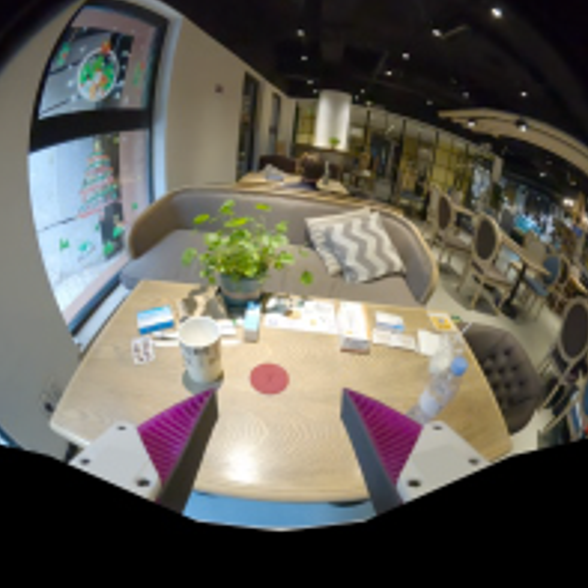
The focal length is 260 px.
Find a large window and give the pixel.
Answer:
[85, 171]

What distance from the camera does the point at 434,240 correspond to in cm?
309.8

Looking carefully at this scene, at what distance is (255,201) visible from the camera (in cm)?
162.6

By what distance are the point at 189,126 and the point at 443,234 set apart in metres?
2.99

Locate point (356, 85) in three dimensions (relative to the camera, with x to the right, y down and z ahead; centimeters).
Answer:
(130.2, -412.4, 376.4)

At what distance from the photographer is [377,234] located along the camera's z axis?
150.0 cm

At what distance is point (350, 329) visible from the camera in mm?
684

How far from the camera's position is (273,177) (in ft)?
10.51

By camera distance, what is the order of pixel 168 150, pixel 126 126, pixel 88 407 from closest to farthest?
pixel 88 407, pixel 126 126, pixel 168 150

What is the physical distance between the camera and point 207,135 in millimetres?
2197

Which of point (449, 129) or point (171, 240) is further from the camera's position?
point (449, 129)

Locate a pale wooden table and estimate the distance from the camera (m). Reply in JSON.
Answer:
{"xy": [305, 434], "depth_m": 0.474}

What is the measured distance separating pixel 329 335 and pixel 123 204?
1.58 m

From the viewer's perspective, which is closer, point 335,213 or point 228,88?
point 335,213

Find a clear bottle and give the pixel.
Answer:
(443, 377)

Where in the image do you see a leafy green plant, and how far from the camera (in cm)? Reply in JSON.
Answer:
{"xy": [240, 252], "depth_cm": 68.0}

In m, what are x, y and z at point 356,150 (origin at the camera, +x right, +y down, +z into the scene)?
(1.500, -3.343, 5.321)

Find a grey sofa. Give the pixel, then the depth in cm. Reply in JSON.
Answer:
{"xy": [320, 246], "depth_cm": 156.9}

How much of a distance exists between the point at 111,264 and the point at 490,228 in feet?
10.56

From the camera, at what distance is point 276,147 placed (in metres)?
5.17

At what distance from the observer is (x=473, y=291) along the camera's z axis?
2.70 meters

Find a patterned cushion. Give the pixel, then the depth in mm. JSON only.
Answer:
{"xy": [356, 243], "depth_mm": 1465}

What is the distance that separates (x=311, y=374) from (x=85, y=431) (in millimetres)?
558
